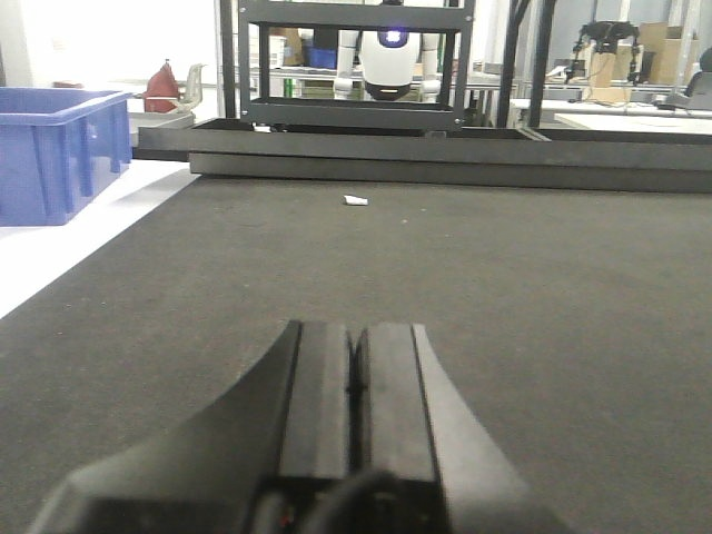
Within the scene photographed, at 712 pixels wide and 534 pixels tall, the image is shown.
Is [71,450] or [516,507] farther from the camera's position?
[71,450]

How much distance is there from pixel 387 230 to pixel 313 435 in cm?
64.6

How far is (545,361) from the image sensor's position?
16.75 inches

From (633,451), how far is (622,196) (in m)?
0.692

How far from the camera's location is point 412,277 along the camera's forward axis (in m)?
0.574

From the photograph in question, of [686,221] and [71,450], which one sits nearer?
[71,450]

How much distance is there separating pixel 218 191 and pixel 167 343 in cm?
49.0

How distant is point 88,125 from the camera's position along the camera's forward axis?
0.842m

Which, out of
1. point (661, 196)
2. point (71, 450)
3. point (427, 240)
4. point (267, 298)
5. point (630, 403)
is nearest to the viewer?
point (71, 450)

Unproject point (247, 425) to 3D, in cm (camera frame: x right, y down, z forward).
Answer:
(-1.4, 2.6, 7.9)

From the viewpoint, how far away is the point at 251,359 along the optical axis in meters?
0.420

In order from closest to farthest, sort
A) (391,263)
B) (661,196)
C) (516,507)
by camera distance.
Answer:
(516,507), (391,263), (661,196)

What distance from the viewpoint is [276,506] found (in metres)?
0.065

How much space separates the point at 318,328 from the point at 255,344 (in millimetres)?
337

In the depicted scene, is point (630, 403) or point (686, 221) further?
point (686, 221)

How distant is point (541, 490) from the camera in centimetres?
30.3

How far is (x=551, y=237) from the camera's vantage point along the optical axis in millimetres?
715

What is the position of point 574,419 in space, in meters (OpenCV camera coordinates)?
(0.149, 0.115, 0.357)

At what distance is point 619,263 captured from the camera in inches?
25.09

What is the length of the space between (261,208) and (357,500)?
74.9cm

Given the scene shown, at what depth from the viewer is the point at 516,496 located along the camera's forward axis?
6.9cm

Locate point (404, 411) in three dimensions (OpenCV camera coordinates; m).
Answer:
(0.010, 0.027, 0.087)
